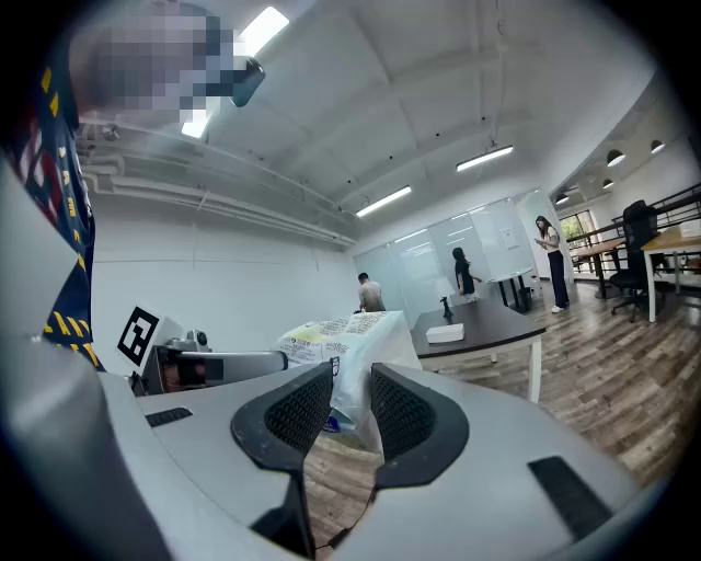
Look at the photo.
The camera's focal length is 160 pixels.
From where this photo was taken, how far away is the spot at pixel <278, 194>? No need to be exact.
approx. 10 ft
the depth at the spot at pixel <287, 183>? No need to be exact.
approx. 9 ft
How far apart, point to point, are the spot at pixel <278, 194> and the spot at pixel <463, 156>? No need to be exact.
approx. 14 ft
